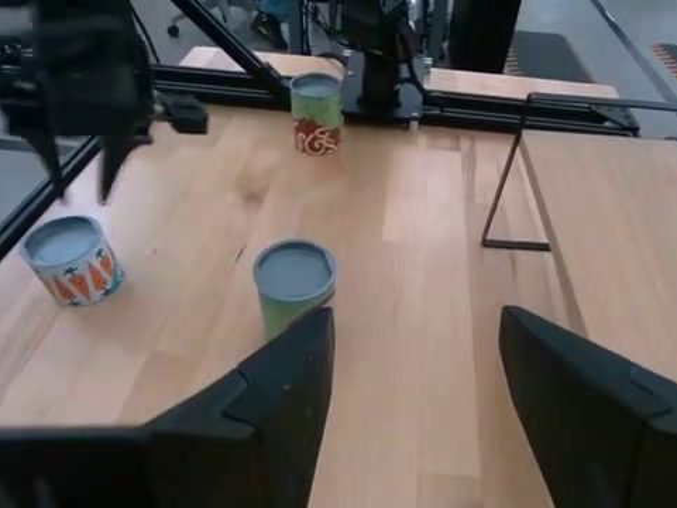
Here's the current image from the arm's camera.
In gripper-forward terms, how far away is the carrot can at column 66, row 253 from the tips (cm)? 27.2
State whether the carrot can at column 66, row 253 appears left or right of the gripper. left
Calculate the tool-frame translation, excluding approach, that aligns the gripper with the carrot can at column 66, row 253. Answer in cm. left by 28.5, down by 8.5
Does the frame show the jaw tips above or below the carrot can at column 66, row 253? below
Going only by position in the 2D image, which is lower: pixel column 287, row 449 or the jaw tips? pixel column 287, row 449
